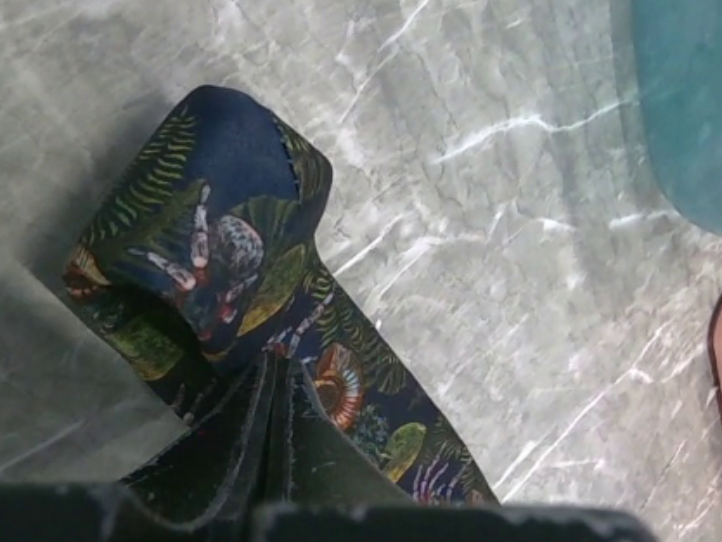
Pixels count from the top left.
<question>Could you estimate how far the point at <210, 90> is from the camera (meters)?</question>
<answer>Roughly 0.11 meters from the viewpoint.</answer>
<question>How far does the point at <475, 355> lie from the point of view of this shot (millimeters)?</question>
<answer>Estimated at 214 millimeters.</answer>
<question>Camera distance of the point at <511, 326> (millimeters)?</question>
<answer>224 millimeters from the camera.</answer>
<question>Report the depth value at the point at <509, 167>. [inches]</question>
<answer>Approximately 8 inches.</answer>
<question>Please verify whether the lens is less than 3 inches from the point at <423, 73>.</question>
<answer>No</answer>
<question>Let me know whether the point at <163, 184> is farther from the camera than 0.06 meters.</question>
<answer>Yes</answer>
